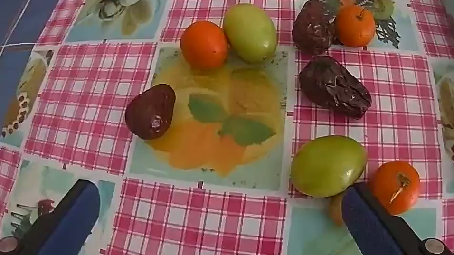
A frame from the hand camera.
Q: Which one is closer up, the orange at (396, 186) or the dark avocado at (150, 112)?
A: The orange
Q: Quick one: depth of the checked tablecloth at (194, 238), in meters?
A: Roughly 0.183 meters
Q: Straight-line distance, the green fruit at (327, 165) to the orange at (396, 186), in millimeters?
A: Roughly 48 millimeters
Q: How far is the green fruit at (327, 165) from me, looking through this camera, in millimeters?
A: Roughly 161 millimeters
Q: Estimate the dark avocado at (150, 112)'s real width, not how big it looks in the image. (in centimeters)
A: Roughly 4.2 centimeters
